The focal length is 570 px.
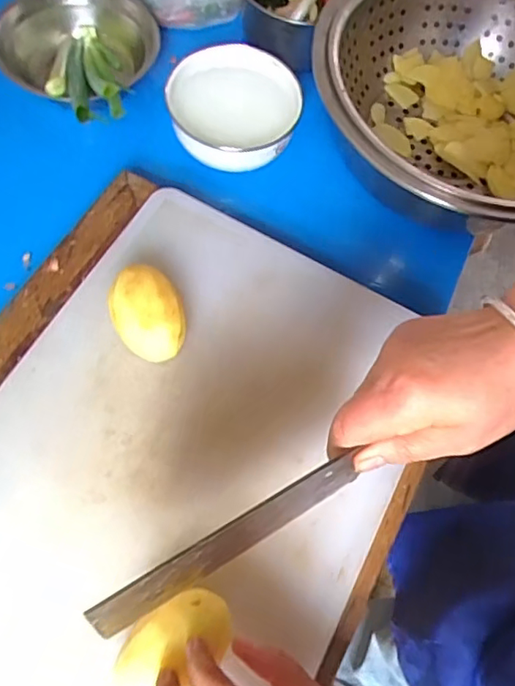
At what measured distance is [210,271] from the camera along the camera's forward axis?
51.5cm

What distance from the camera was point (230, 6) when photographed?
0.700 m

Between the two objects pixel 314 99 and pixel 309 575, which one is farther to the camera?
pixel 314 99

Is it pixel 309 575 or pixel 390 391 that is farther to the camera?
pixel 309 575

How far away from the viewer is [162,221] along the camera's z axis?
53.0 cm

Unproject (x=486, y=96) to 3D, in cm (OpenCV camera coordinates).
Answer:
(26.4, -28.4, 64.3)

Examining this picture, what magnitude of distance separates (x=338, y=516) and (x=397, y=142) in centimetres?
42.7

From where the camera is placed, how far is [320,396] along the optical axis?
475mm

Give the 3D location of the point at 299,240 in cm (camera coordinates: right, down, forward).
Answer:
(4.5, -11.0, 60.3)

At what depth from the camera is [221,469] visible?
44.9 centimetres

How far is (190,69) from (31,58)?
17.9 centimetres

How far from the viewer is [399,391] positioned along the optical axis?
0.281m

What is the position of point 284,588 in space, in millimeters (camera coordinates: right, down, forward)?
(20, 181, 422)

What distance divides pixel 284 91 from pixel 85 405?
392 mm

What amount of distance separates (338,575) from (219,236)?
30.8 cm

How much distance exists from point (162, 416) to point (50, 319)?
0.436 ft

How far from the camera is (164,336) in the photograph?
0.444 metres

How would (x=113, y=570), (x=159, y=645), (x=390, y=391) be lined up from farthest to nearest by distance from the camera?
(x=113, y=570) → (x=159, y=645) → (x=390, y=391)

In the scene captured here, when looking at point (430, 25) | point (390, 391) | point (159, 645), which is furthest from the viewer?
point (430, 25)

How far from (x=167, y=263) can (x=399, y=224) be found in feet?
0.842

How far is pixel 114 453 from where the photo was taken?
0.444 meters

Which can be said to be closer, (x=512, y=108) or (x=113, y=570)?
(x=113, y=570)

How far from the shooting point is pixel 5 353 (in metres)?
0.476
